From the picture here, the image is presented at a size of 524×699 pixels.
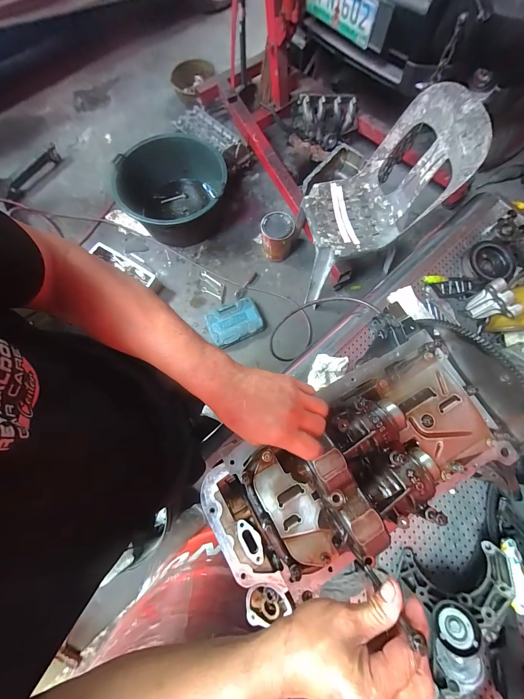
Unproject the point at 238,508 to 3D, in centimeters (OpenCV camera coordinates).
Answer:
(-3.6, 24.1, 41.7)

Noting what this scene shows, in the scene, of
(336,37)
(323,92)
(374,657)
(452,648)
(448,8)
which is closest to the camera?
(374,657)

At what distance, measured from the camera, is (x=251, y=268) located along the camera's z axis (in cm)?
160.7

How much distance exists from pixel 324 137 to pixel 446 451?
2.116 meters

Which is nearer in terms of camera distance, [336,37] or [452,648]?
[452,648]

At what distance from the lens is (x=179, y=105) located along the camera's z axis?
1.897m

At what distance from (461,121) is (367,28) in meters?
0.629

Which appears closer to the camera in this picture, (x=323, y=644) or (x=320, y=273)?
(x=323, y=644)

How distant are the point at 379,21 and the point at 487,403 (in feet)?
4.690

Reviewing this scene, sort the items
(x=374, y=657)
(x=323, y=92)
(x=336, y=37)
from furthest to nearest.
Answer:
(x=323, y=92), (x=336, y=37), (x=374, y=657)

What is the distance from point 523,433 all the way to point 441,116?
1.019 metres

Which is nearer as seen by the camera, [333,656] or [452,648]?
[333,656]

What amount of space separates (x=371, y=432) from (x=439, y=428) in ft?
0.443

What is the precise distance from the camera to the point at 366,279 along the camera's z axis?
4.908ft

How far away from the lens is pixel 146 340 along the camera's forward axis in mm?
292

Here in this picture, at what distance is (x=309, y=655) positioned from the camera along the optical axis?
0.227m

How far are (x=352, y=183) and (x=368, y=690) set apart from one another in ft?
4.736

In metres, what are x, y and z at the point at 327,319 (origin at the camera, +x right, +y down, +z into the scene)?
(0.358, -0.165, 1.498)

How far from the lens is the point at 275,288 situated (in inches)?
61.16

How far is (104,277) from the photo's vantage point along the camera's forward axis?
291mm

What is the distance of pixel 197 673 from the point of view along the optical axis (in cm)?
23.9

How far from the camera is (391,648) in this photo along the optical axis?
0.724 feet

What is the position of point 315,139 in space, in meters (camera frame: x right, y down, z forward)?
(0.363, -1.426, 1.861)
